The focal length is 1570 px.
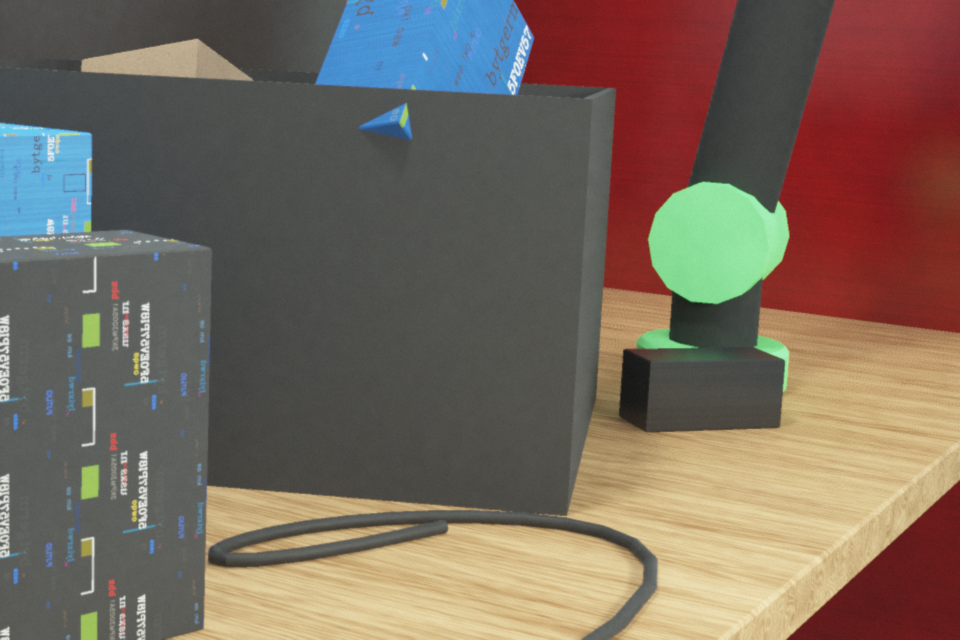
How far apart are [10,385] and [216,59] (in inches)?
17.82

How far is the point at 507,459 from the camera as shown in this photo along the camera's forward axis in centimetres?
83.1

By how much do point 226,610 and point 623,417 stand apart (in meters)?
0.443

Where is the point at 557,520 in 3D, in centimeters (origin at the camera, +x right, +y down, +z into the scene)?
(4.0, 10.3, 80.5)

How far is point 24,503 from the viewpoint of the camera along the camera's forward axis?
57.9cm

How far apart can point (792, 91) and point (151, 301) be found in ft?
2.076

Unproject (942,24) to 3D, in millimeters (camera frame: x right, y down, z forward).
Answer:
(430, -275, 1455)

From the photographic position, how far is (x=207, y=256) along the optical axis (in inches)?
24.39

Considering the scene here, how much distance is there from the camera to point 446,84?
2.778 ft

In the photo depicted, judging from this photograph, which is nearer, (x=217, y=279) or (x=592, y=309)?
(x=217, y=279)

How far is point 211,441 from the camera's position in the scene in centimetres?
85.0

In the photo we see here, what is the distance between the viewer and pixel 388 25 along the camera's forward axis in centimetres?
85.6

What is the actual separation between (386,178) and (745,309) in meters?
0.415

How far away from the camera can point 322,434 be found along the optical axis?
0.842 metres

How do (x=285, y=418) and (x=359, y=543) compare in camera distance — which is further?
(x=285, y=418)

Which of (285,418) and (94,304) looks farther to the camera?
(285,418)

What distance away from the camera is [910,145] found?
1483mm
